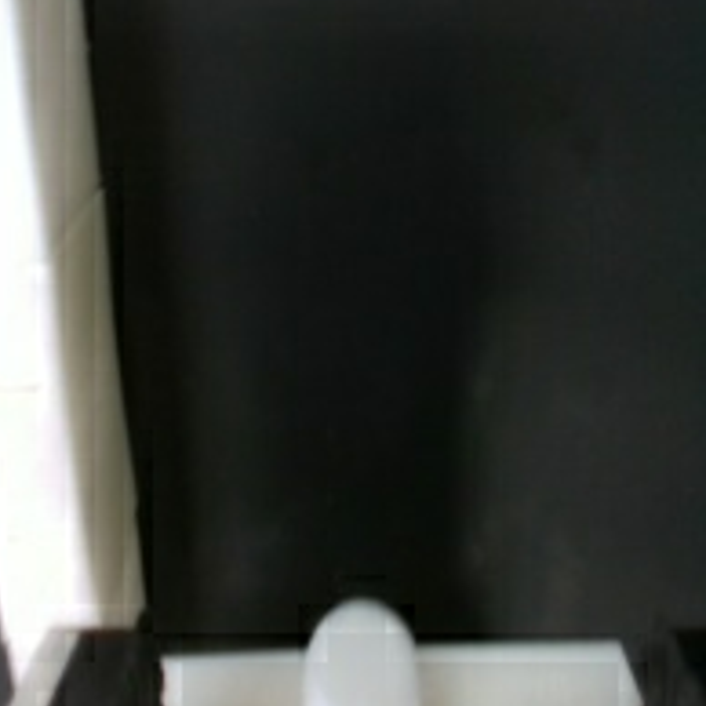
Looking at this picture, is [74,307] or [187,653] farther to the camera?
[187,653]

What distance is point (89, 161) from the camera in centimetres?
13.6

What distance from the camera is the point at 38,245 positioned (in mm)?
114

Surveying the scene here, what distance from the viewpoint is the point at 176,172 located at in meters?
0.142

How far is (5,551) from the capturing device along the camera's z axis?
128 mm

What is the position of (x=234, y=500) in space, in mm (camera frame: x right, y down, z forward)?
(-34, 24, 164)

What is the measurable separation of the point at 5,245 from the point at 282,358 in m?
0.065

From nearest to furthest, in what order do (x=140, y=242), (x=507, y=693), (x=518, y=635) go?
(x=507, y=693) < (x=140, y=242) < (x=518, y=635)

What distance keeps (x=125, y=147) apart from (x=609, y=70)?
0.118 meters

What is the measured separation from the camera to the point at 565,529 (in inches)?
6.74

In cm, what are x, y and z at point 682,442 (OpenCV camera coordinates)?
(9.6, 1.5, 16.6)

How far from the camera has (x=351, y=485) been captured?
0.164 m

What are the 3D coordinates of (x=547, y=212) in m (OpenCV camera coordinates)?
(0.050, -0.020, 0.148)

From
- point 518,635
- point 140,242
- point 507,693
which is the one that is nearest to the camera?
point 507,693

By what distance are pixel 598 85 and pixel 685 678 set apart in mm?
92

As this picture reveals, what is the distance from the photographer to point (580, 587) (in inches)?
6.96

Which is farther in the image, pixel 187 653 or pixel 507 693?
pixel 187 653

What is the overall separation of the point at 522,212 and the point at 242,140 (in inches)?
2.81

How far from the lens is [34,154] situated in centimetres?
11.2

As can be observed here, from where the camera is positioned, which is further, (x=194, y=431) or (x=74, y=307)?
(x=194, y=431)

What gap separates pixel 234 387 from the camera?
155mm

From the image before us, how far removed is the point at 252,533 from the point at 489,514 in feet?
0.228

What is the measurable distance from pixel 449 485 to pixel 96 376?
95 millimetres
